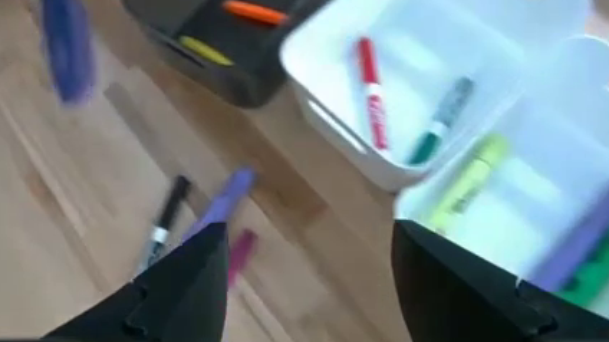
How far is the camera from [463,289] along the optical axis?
0.249 ft

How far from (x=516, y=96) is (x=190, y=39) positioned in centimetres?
29.2

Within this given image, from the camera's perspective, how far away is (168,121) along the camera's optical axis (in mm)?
415

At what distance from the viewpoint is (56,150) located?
1.355 feet

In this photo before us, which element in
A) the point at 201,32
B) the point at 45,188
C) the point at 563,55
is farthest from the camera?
the point at 201,32

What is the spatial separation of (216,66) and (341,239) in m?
0.164

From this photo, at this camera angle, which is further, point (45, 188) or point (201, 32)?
point (201, 32)

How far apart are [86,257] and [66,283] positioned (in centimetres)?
2.5

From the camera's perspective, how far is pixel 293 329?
34.6 centimetres

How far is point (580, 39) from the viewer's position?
1.070 feet

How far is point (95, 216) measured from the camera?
38.8cm

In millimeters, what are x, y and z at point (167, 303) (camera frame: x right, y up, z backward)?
(-20, -19, -67)

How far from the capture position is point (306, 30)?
1.133ft

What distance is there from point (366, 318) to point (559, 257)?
0.139m

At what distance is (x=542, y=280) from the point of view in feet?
1.078

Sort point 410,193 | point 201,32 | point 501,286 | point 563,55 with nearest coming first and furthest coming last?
point 501,286 < point 410,193 < point 563,55 < point 201,32

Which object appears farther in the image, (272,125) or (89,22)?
(89,22)

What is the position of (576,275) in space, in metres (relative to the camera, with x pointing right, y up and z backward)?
(0.182, -0.070, -0.328)

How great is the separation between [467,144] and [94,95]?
0.334 m

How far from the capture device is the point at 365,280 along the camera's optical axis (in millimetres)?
355

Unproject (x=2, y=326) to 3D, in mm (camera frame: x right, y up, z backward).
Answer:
(-244, -126, -359)

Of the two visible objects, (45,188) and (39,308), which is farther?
(45,188)

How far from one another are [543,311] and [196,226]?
1.075 feet
